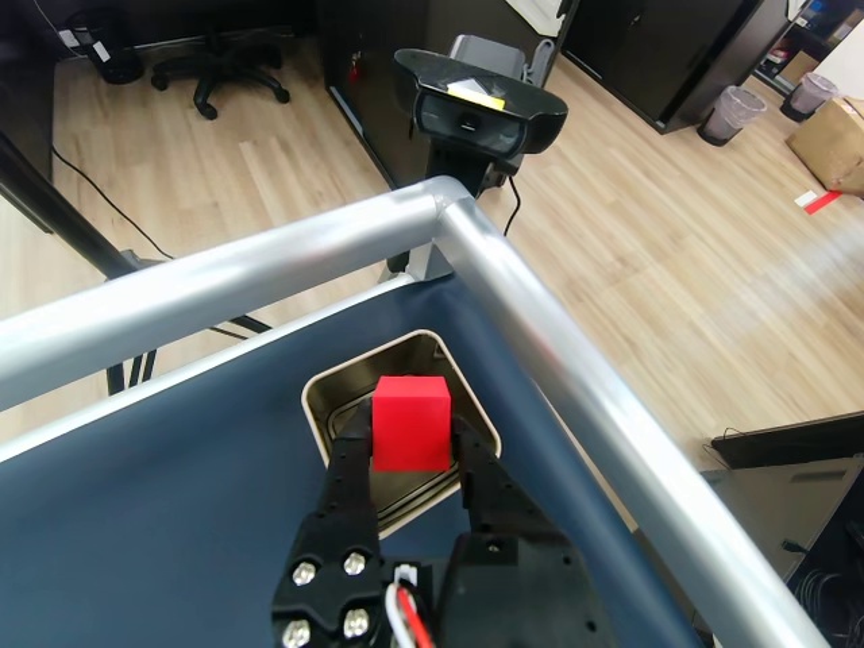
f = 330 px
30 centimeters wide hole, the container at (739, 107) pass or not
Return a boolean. true
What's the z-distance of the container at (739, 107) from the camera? 147.1 centimeters
